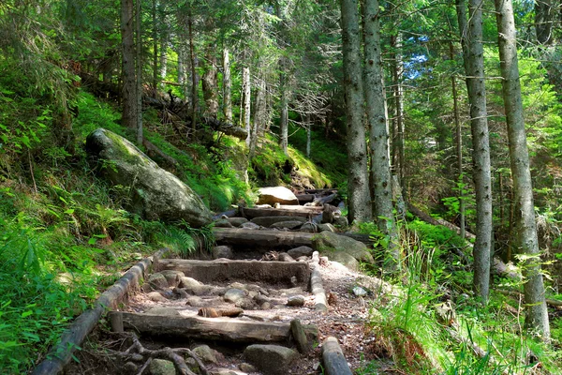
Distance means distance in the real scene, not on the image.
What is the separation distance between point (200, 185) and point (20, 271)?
8.06 m

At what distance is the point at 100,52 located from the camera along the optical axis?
6.80m

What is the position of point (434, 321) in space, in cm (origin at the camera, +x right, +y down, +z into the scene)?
(126, 109, 364)

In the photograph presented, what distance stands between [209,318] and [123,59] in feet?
25.3

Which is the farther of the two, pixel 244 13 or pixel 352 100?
pixel 244 13

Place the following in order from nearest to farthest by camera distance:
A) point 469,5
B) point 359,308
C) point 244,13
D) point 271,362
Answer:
point 271,362 → point 359,308 → point 469,5 → point 244,13

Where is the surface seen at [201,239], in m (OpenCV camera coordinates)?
(-1.27, 0.84, 7.14)

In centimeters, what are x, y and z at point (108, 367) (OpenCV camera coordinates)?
(-117, 122, 300)

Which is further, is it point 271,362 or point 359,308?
point 359,308

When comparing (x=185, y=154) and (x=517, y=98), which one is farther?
(x=185, y=154)

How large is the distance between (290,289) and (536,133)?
11970 millimetres

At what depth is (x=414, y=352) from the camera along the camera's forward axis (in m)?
3.31

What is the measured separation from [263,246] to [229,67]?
11.7 meters

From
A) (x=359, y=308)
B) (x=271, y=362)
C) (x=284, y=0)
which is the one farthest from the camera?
(x=284, y=0)

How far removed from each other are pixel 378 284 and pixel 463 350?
7.41 ft

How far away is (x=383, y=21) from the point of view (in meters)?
15.4

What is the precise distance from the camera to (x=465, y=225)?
16734 mm

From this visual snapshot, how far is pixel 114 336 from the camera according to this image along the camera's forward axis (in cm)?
337

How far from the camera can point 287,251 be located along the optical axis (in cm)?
756

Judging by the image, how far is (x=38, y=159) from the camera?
217 inches

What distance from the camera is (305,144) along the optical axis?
29.1 m

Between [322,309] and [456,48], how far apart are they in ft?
42.7

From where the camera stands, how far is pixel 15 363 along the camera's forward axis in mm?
2303
